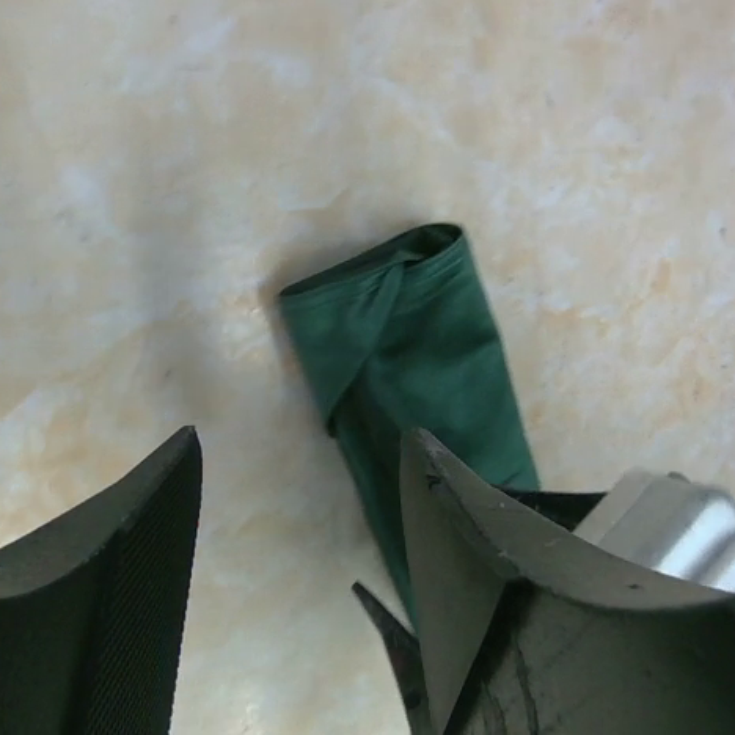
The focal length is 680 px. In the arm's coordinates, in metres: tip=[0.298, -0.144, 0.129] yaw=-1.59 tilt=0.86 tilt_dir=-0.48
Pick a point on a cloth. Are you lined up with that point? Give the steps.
Cloth: pixel (390, 322)
Where the gripper would land if it went straight down: (157, 375)
Offset right in the image ≈ 0.091 m
Offset up in the image ≈ 0.018 m
Image right, in the arm's axes = (cos(yaw), sin(yaw)) = (cos(-1.59), sin(-1.59)) = (-0.019, -1.000)
Image up, in the arm's axes = (-sin(yaw), cos(yaw)) = (1.000, -0.019)
Move = offset right * image right + offset up * image up = 0.091 * (-0.019, -1.000) + 0.018 * (1.000, -0.019) = (0.016, -0.091) m
New position = tip + move = (0.298, -0.144) + (0.016, -0.091) = (0.314, -0.235) m
Distance to move = sqrt(0.016^2 + (-0.091)^2) = 0.092 m
Lined up (within 0.02 m)? 0.092 >= 0.02, so no
